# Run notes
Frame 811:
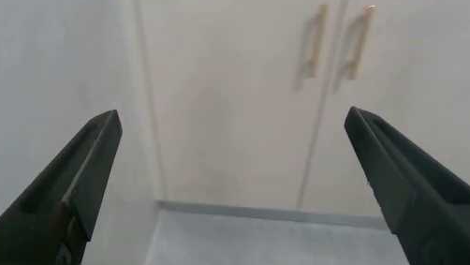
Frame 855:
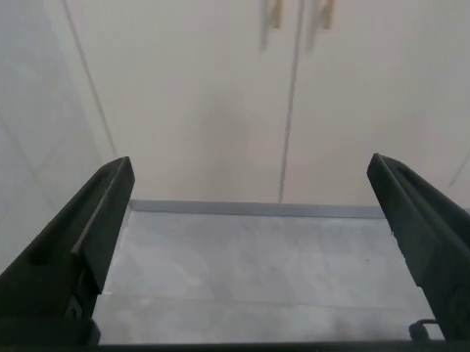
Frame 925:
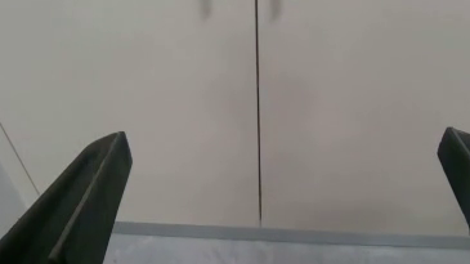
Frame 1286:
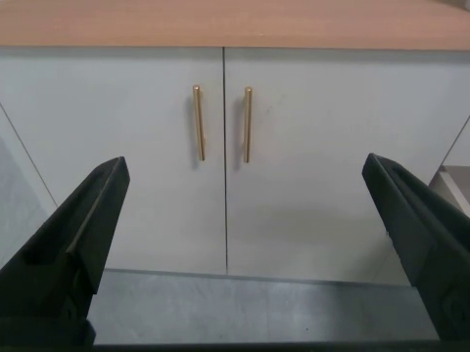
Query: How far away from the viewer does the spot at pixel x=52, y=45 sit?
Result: In this image, the depth of the spot at pixel x=52, y=45 is roughly 18.2 in.
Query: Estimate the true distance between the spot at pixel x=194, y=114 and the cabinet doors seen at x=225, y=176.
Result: From the spot at pixel x=194, y=114 to the cabinet doors seen at x=225, y=176 it is 6.9 in.
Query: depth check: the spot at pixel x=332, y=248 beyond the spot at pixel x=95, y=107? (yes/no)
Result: Yes
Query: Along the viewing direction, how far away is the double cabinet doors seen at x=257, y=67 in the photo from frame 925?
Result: The picture puts the double cabinet doors seen at x=257, y=67 in the photo from frame 925 at a depth of 21.5 in.
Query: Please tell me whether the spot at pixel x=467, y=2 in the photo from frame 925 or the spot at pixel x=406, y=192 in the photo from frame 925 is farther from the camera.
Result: Comparing the spot at pixel x=467, y=2 in the photo from frame 925 with the spot at pixel x=406, y=192 in the photo from frame 925, the object at greater depth is the spot at pixel x=406, y=192 in the photo from frame 925.
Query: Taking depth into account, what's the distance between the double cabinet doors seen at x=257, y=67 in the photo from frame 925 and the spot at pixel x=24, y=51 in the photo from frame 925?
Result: The double cabinet doors seen at x=257, y=67 in the photo from frame 925 and the spot at pixel x=24, y=51 in the photo from frame 925 sit about 12.0 in from each other.
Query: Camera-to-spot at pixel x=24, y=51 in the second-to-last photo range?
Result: The depth of the spot at pixel x=24, y=51 in the second-to-last photo is 22.2 in.
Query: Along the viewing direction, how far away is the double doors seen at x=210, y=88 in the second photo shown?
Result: The double doors seen at x=210, y=88 in the second photo shown lies at roughly 24.6 in from the camera.
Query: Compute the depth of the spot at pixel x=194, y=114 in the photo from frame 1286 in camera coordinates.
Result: The distance between the camera and the spot at pixel x=194, y=114 in the photo from frame 1286 comes out to 19.5 in.
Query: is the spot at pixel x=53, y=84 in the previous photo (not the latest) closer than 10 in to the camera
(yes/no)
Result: No
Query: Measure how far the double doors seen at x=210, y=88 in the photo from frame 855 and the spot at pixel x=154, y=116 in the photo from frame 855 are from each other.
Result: From the double doors seen at x=210, y=88 in the photo from frame 855 to the spot at pixel x=154, y=116 in the photo from frame 855 it is 5.4 in.
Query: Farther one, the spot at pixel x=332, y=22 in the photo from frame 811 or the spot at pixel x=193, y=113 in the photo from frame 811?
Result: Comparing how far the spot at pixel x=332, y=22 in the photo from frame 811 and the spot at pixel x=193, y=113 in the photo from frame 811 are from the camera, the farther is the spot at pixel x=193, y=113 in the photo from frame 811.
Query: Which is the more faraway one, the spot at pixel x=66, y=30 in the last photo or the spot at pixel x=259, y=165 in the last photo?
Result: Of the spot at pixel x=66, y=30 in the last photo and the spot at pixel x=259, y=165 in the last photo, the camera is farther from the spot at pixel x=259, y=165 in the last photo.
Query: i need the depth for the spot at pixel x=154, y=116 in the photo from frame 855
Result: The range from the camera to the spot at pixel x=154, y=116 in the photo from frame 855 is 26.5 in.
